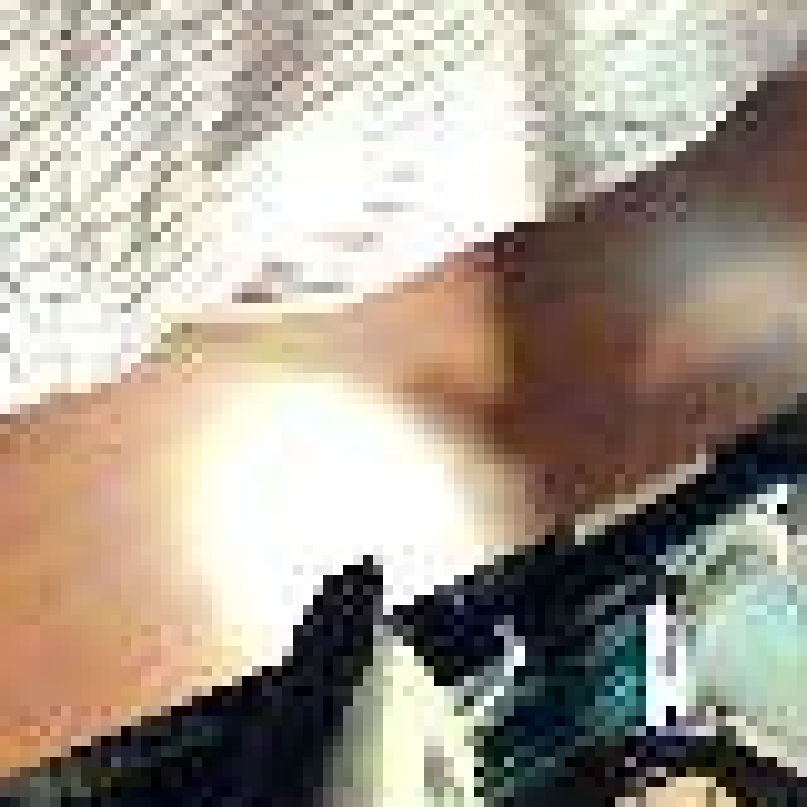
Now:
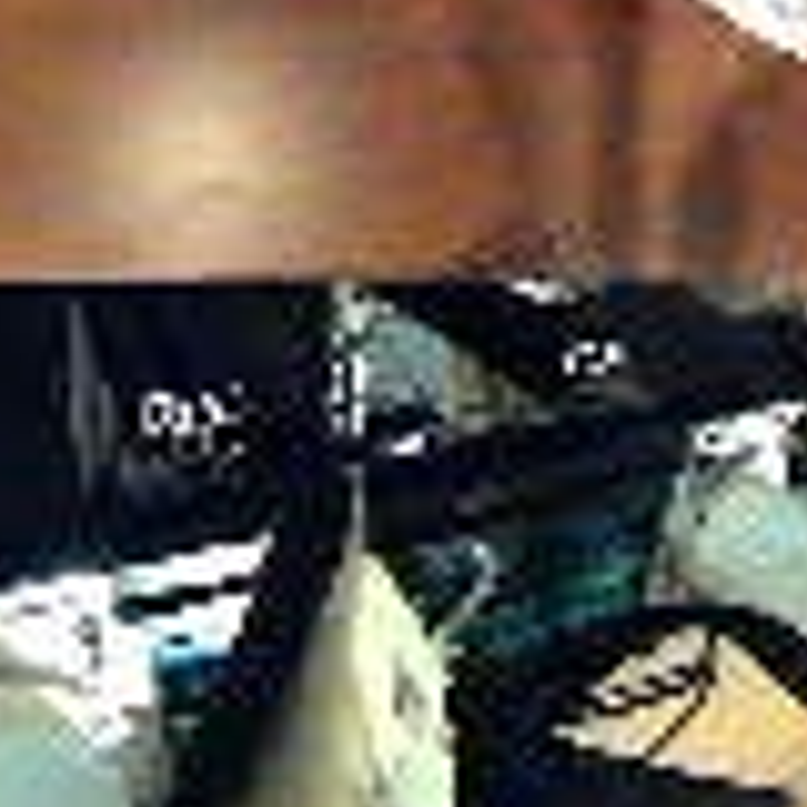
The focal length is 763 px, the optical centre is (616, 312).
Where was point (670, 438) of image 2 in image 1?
[640, 578]
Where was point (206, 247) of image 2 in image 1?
[44, 741]
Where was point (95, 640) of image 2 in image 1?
out of view
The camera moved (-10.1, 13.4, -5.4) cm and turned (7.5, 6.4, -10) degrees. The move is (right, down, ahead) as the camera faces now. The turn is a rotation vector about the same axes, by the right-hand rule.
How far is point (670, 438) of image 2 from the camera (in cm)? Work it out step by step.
Match in image 1: (640, 578)
Lens distortion: too large to triangulate
Depth by eye: about 47.3 cm
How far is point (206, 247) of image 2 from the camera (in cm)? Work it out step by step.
Match in image 1: (44, 741)
Lens distortion: too large to triangulate
Depth by eye: about 19.1 cm
